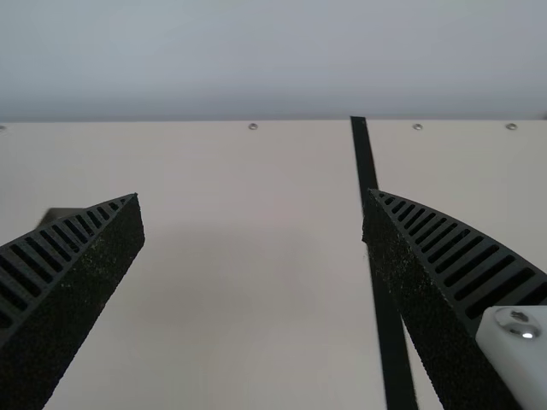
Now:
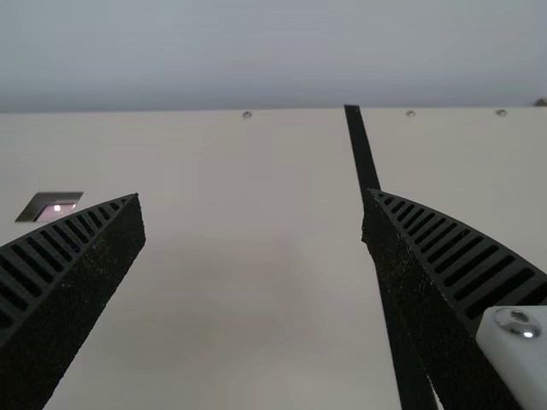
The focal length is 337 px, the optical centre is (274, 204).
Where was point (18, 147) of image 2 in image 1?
[32, 160]
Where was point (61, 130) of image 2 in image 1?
[72, 142]
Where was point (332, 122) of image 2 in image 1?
[337, 136]
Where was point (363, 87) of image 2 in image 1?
[370, 98]
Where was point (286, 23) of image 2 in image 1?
[292, 36]
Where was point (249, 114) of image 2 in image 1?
[255, 125]
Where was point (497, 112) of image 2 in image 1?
[506, 126]
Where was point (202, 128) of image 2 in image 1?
[208, 141]
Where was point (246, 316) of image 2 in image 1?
[245, 340]
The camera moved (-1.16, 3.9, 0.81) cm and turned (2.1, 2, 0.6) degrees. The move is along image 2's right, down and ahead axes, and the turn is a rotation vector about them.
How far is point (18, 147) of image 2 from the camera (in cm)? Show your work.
In image 1: (32, 160)
Lens distortion: small
Corrected for the turn = (32, 160) rotated by (-2.1, -2, -0.6) degrees = (14, 174)
Disparity in y = 174 - 147 = 27 px
Pixels from centre = 174 - 204 = -30 px
Depth = (focal length × move down - pixels from centre × move ahead) / disparity = (337 × 3.9 - (-30) × 0.81) / 27 = (1314.3 - (-24.3)) / 27 = 1338.6 / 27 = 49.6 cm
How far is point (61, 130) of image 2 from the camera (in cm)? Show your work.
In image 1: (72, 142)
Lens distortion: small
Corrected for the turn = (72, 142) rotated by (-2.1, -2, -0.6) degrees = (56, 156)
Disparity in y = 156 - 130 = 26 px
Pixels from centre = 156 - 204 = -48 px
Depth = (focal length × move down - pixels from centre × move ahead) / disparity = (337 × 3.9 - (-48) × 0.81) / 26 = (1314.3 - (-38.88)) / 26 = 1353.18 / 26 = 52.0 cm
